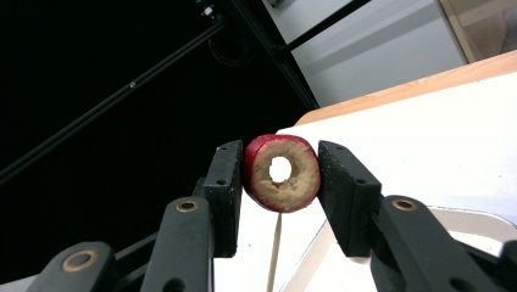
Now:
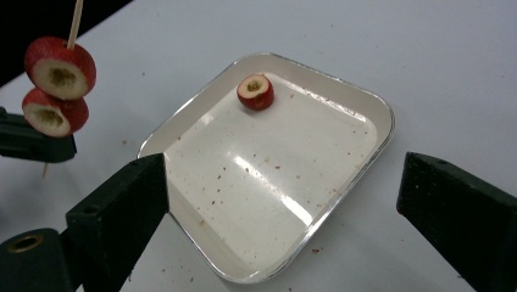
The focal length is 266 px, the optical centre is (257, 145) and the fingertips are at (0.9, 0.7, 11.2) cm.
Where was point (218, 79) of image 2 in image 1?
[315, 242]
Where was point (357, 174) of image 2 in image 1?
out of view
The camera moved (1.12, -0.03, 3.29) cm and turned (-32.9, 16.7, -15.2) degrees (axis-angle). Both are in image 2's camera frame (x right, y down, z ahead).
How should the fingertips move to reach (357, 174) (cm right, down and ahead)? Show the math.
Same point in image 1: out of view, so can't triangulate
Depth by eye ≈ 15.1 cm
Right of the camera = (x − centre x) × depth / focal length = (357 − 257) × 15.1 / 266 = 5.7 cm
Down from the camera = (y − centre y) × depth / focal length = (174 − 145) × 15.1 / 266 = 1.6 cm
From the fingertips = (right, down, depth) − fingertips = (5.7, 1.6, 15.1) − (0.9, 0.7, 11.2) = (4.8, 0.9, 3.9) cm
Would closing now pinch that exact spot? no
